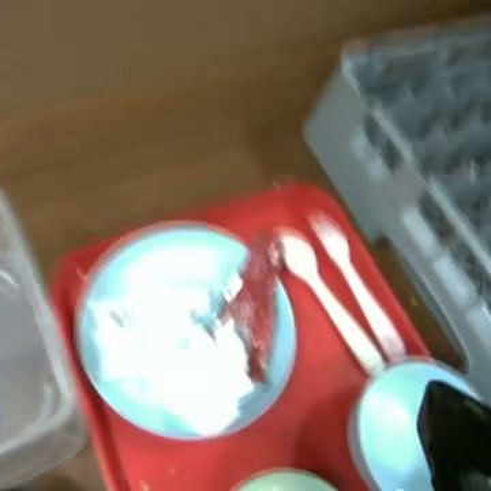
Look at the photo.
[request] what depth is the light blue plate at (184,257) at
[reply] 417 mm
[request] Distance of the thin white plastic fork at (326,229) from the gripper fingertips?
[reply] 383 mm
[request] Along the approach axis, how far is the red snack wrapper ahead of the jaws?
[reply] 253 mm
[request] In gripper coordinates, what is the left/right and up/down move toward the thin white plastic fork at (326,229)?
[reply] 120 mm right, 112 mm down
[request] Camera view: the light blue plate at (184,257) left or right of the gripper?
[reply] Left
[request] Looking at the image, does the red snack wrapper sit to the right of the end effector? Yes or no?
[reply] Yes
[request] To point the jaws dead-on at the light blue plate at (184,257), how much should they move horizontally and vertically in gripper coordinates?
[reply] 23 mm left, 120 mm down
